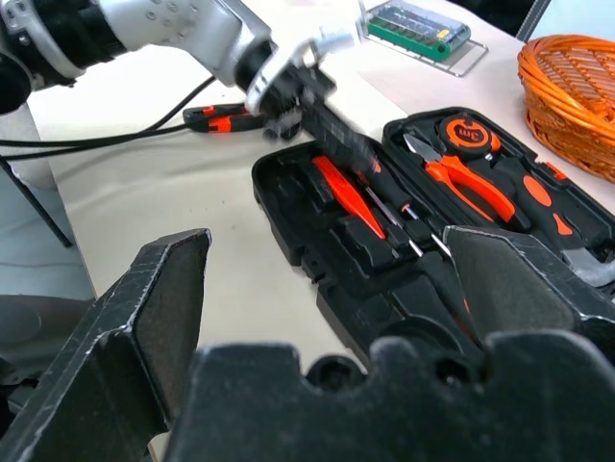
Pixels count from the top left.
Guess how far pixel 531,325 is from the lens.
A. 6.7cm B. 14.2cm C. 30.1cm
Answer: A. 6.7cm
In this image, which is closer: pixel 536,32 or pixel 151,403?
A. pixel 151,403 B. pixel 536,32
Answer: A. pixel 151,403
Tell me how much more distant pixel 110,163 is than pixel 202,434.
A. 17.5cm B. 29.2cm
Answer: B. 29.2cm
Quick sanity check: pixel 349,130 more than 70cm out from the camera?
A. Yes B. No
Answer: B. No
Could you estimate how far pixel 309,144 is from the camera?
A. 19.5cm B. 33.8cm
Answer: B. 33.8cm
